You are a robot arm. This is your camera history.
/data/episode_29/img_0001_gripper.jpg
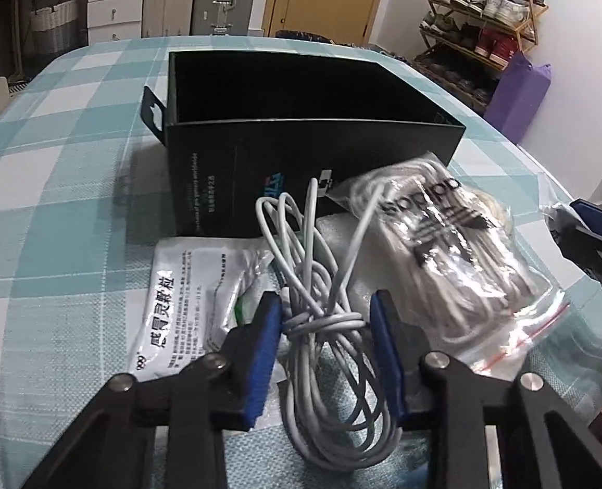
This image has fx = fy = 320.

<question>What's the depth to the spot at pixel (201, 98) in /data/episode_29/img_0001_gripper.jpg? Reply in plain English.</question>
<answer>That's 219 mm.</answer>
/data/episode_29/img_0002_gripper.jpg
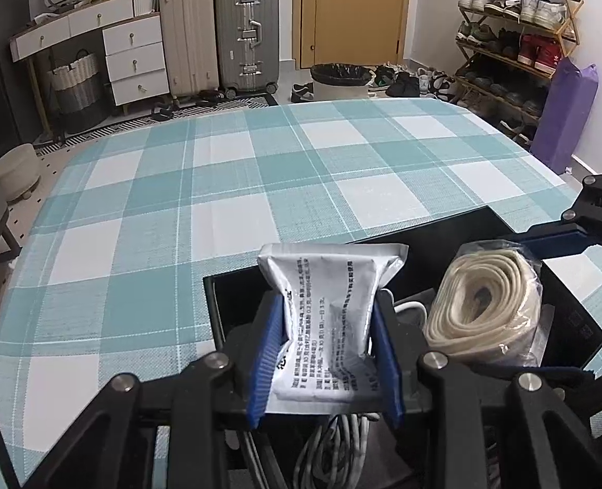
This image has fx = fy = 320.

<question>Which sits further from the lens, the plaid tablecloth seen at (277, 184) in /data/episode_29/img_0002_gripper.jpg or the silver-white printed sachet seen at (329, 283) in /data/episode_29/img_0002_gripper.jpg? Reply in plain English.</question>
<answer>The plaid tablecloth is farther.</answer>
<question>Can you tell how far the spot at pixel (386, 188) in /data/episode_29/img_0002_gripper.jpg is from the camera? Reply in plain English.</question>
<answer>324 mm, roughly.</answer>
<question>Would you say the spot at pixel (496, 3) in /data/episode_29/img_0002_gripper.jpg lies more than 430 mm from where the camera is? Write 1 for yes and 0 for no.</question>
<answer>1</answer>
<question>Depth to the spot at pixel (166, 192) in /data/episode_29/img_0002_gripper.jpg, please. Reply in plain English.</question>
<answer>Estimated at 320 mm.</answer>
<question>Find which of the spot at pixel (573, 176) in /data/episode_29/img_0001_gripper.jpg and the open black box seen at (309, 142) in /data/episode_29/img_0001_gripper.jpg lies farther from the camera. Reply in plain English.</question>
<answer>The spot at pixel (573, 176) in /data/episode_29/img_0001_gripper.jpg is the farther one.</answer>
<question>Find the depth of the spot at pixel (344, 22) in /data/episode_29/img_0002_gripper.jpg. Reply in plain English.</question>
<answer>Looks like 1903 mm.</answer>
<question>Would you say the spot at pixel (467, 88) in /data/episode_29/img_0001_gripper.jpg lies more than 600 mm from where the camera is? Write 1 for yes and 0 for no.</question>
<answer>1</answer>
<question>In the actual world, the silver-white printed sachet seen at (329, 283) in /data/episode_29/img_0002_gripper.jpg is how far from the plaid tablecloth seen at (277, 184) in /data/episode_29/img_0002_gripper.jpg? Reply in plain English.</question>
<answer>Just about 218 mm.</answer>
